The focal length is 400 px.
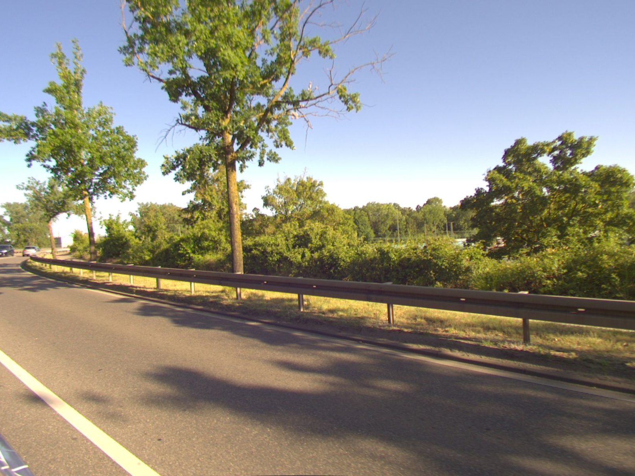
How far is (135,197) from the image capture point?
1923 cm

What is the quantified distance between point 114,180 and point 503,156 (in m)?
16.6

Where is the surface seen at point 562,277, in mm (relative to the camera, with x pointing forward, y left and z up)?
(8493, -5115, -805)

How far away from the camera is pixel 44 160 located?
57.1 ft

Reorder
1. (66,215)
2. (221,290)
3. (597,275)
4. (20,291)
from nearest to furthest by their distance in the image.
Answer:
1. (597,275)
2. (221,290)
3. (20,291)
4. (66,215)

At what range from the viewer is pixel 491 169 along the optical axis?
15268 millimetres

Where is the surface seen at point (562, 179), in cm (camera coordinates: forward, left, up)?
(1335, -805, 188)

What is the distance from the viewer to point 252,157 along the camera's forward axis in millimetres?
9819

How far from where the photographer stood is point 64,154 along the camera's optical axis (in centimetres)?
1910

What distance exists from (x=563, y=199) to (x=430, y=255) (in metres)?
7.32

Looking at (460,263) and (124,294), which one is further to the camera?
(124,294)

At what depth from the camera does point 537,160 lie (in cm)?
1425

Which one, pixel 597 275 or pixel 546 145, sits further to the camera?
pixel 546 145

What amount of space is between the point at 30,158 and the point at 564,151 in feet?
70.8

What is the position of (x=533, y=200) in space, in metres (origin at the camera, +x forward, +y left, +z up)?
(14.95, -7.96, 1.33)

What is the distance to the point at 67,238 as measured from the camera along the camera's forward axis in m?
51.2

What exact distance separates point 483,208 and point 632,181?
4182mm

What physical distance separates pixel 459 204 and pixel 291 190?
6.89 metres

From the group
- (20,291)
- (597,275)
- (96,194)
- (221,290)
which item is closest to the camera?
(597,275)

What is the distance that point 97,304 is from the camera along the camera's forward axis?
995cm

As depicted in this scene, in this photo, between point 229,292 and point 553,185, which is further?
point 553,185

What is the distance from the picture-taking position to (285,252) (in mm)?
13608

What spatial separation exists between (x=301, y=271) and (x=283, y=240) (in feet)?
7.14
